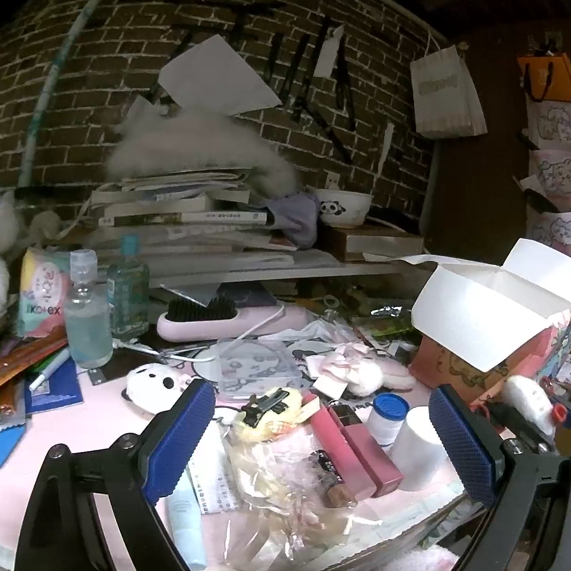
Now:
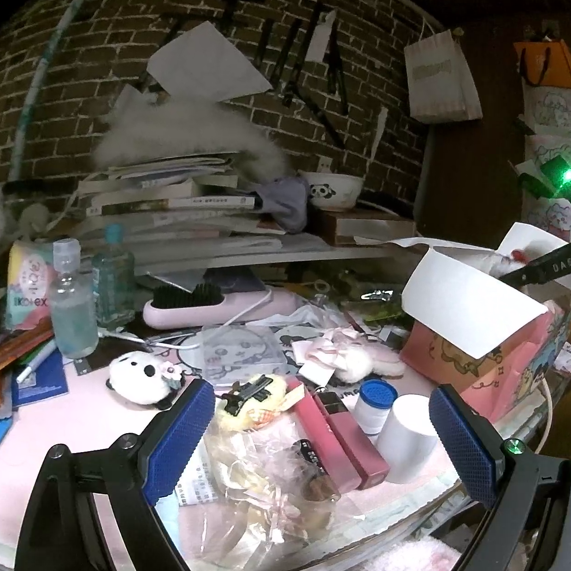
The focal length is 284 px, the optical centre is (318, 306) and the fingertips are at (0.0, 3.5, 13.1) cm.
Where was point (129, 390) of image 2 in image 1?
[146, 401]
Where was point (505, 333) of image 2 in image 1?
[512, 347]
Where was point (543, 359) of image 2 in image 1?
[547, 371]
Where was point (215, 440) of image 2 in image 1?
[237, 450]
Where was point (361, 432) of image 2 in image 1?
[375, 443]
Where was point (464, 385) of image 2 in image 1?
[471, 397]
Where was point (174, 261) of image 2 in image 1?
[188, 274]
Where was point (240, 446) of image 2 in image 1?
[260, 456]
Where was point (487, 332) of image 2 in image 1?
[494, 346]
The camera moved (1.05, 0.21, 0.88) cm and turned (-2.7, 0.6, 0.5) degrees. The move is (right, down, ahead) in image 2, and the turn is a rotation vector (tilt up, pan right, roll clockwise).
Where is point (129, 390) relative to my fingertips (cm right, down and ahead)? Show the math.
In image 1: (146, 401)
Lens distortion: too large to triangulate
Estimated depth ≈ 16.0 cm
Right of the camera ≈ -13.2 cm
Down from the camera ≈ 5.9 cm
From the fingertips = (right, down, depth) − fingertips = (-13.2, 5.9, 16.0) − (0.0, 3.5, 13.1) = (-13.2, 2.4, 2.9) cm
Would the fingertips close on that exact spot? no
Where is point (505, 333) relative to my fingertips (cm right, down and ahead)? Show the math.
In image 1: (512, 347)
Lens distortion: too large to triangulate
Estimated depth ≈ 17.2 cm
Right of the camera ≈ 13.5 cm
Down from the camera ≈ 2.0 cm
From the fingertips = (right, down, depth) − fingertips = (13.5, 2.0, 17.2) − (0.0, 3.5, 13.1) = (13.5, -1.5, 4.1) cm
Would the fingertips close on that exact spot? no
